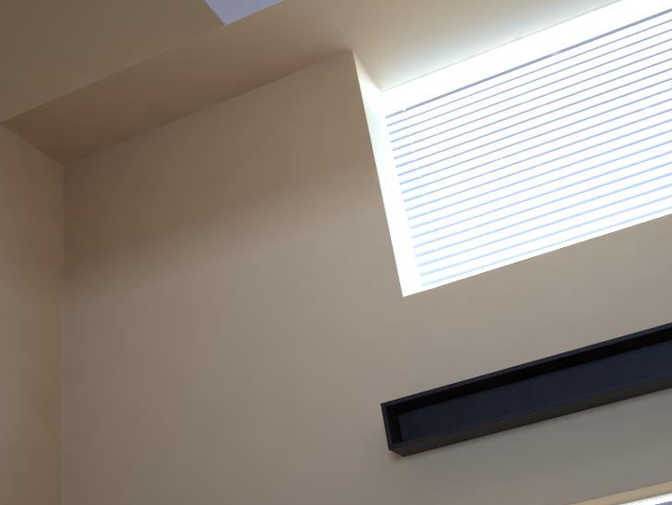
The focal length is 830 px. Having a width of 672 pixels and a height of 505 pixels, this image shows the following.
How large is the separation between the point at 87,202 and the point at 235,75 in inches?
50.2

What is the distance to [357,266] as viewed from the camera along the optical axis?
4318mm

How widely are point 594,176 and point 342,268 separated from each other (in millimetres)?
1424

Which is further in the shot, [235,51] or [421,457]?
[235,51]

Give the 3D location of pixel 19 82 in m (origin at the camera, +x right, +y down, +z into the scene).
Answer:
(-1.17, -0.63, 3.08)

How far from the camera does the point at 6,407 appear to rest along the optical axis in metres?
4.35

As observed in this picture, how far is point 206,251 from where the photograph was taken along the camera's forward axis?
15.6ft

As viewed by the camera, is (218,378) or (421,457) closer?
(421,457)

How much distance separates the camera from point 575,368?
12.0 feet

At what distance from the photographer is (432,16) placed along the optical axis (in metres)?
4.72

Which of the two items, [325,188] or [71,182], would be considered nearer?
[325,188]

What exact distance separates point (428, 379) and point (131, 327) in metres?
1.82

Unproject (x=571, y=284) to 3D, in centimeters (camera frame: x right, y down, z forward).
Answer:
(110, 15, 382)

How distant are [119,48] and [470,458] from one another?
2.28 meters

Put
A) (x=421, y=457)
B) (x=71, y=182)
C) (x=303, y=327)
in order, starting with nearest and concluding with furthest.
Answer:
(x=421, y=457) → (x=303, y=327) → (x=71, y=182)

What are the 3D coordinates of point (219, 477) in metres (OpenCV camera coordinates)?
(-0.59, 1.13, 4.19)

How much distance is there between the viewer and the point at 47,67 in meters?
3.03

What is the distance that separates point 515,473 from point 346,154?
1961mm

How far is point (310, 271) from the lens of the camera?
4423 millimetres

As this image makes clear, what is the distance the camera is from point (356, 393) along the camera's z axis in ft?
13.3

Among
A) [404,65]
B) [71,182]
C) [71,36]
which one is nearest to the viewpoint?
[71,36]

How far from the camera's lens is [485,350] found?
12.7 ft

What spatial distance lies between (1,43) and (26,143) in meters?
2.44
